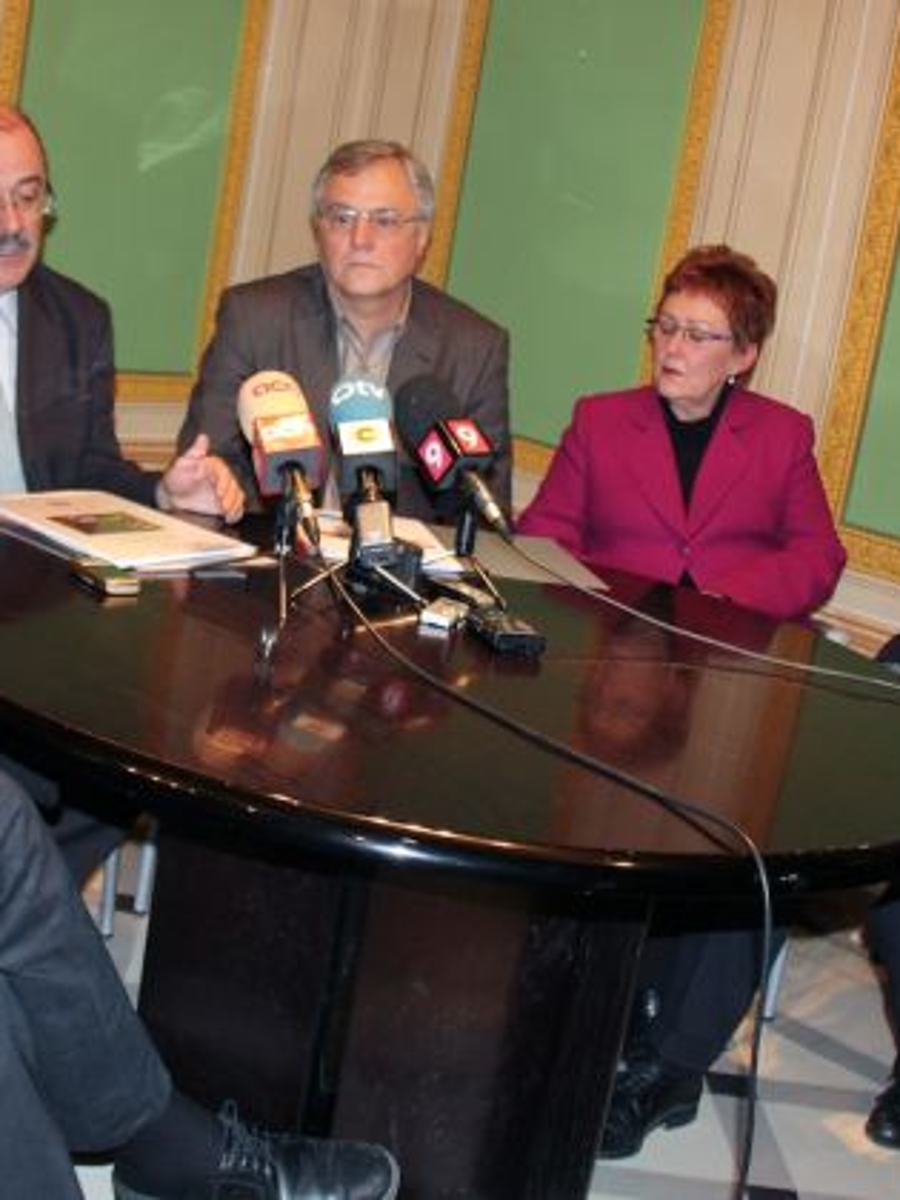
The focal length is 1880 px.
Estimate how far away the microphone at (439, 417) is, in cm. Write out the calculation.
Edges: (419, 375), (460, 525)
True span across the view ≈ 21.7 cm
Span in the image = √((460 − 419)² + (525 − 375)²) = 156 px
Distance = focal length × true span ÷ span in the image = 1880 × 21.7 ÷ 156 = 261.5 cm
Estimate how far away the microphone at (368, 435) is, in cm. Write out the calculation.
Edges: (337, 384), (350, 507)
True span across the view ≈ 16.7 cm
Span in the image = √((350 − 337)² + (507 − 384)²) = 124 px
Distance = focal length × true span ÷ span in the image = 1880 × 16.7 ÷ 124 = 253.2 cm
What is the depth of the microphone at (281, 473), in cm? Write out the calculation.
Edges: (264, 370), (317, 552)
True span across the view ≈ 25.8 cm
Span in the image = √((317 − 264)² + (552 − 370)²) = 190 px
Distance = focal length × true span ÷ span in the image = 1880 × 25.8 ÷ 190 = 255.3 cm
